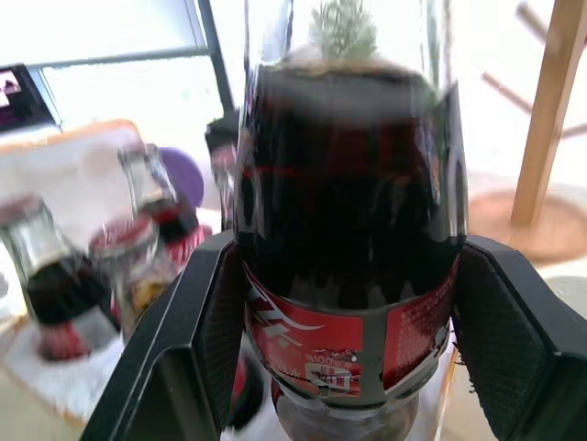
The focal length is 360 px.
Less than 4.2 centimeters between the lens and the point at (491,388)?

no

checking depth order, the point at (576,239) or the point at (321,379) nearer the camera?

point at (321,379)

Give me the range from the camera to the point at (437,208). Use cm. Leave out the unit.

6.3

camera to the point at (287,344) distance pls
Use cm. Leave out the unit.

7.5

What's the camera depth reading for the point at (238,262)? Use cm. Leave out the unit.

8.0

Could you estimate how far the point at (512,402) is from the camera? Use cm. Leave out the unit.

6.4

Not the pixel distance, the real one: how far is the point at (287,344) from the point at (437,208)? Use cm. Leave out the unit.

4.0

